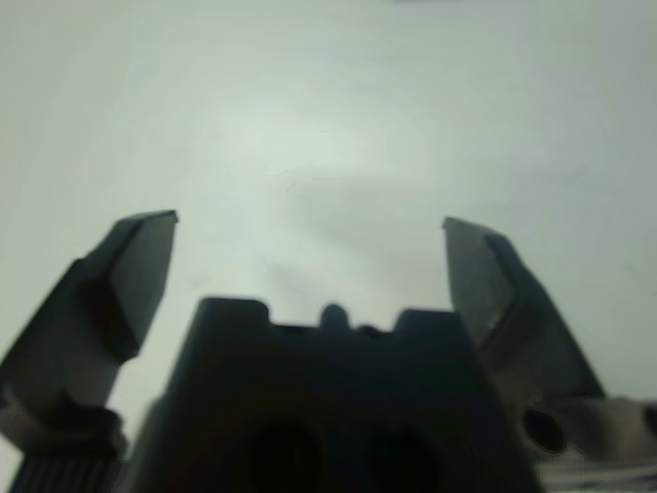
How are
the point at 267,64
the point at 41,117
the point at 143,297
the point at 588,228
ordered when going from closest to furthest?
the point at 143,297 → the point at 588,228 → the point at 267,64 → the point at 41,117

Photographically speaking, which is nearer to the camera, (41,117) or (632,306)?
(632,306)

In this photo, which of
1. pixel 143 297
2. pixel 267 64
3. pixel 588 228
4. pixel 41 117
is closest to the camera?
pixel 143 297

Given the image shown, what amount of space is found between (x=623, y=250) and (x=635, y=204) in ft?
0.055

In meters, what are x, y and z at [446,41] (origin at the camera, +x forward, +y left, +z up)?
(0.127, -0.057, 0.087)

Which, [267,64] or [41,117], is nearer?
[267,64]

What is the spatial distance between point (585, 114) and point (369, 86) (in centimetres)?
8.4

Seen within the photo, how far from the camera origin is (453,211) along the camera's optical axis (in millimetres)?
128

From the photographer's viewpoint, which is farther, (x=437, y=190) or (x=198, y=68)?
(x=198, y=68)

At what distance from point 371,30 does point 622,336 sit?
0.160 meters

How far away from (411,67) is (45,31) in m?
0.257

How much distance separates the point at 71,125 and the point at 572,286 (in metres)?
0.290

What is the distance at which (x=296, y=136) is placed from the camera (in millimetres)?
151

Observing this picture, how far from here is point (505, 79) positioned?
12.0 cm

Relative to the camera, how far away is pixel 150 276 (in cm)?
9.0

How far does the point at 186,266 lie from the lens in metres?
0.175

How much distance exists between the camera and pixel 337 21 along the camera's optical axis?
14.2cm

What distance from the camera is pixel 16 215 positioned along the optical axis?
22.3 centimetres

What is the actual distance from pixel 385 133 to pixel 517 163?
5.4cm

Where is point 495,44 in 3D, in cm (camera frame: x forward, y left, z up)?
(12.1, -7.4, 8.2)

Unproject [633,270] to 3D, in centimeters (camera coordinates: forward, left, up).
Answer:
(10.6, -11.7, -0.8)

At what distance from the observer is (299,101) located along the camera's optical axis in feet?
0.492

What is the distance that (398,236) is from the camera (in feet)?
0.444
